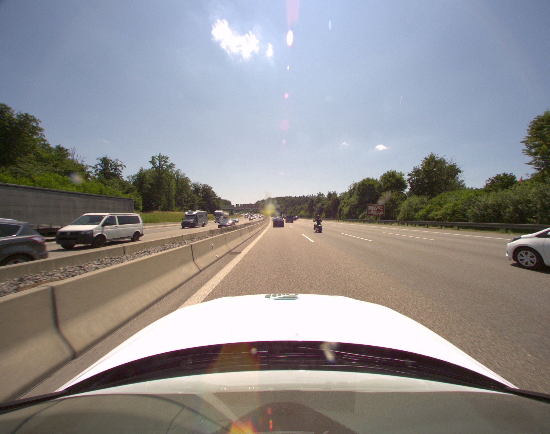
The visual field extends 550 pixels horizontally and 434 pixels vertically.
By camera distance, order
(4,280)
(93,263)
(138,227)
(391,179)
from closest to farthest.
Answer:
(4,280)
(93,263)
(138,227)
(391,179)

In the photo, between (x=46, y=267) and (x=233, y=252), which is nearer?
(x=46, y=267)

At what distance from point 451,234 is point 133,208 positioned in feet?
103

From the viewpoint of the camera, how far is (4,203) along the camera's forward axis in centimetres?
1292

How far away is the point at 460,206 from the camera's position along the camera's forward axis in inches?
989

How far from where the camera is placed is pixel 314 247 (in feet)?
32.8

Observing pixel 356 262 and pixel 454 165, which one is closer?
pixel 356 262

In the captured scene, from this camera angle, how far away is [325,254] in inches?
326

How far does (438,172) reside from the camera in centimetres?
3284

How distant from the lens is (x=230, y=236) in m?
10.3

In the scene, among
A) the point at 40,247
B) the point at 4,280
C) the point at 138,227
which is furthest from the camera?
the point at 138,227

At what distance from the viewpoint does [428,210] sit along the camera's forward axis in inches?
1222

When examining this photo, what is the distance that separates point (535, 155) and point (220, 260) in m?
27.9

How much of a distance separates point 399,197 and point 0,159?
8904 centimetres

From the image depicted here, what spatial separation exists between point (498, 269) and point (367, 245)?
4831mm

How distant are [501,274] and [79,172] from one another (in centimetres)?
6742

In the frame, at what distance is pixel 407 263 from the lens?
6.28 m

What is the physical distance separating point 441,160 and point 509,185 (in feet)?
54.9

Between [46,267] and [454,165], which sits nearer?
[46,267]

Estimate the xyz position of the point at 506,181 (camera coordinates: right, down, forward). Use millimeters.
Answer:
(25477, -3748, 23029)

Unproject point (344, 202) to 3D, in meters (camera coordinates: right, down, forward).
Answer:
(23.59, -4.74, 74.48)

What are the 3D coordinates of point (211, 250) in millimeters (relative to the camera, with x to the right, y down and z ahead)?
(-2383, 1226, 7289)

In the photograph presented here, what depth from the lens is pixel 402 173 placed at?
190 feet
